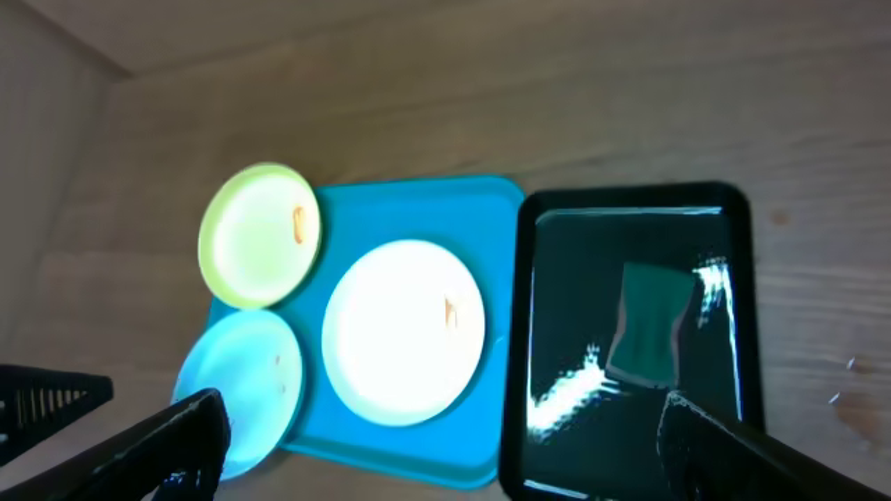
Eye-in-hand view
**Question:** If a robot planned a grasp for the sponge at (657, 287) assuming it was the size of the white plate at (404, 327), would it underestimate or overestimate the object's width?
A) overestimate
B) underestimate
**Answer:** A)

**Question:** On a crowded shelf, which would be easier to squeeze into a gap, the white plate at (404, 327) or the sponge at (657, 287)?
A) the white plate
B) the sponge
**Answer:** B)

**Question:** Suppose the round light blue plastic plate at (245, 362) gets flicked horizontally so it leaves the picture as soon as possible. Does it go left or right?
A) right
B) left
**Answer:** B)

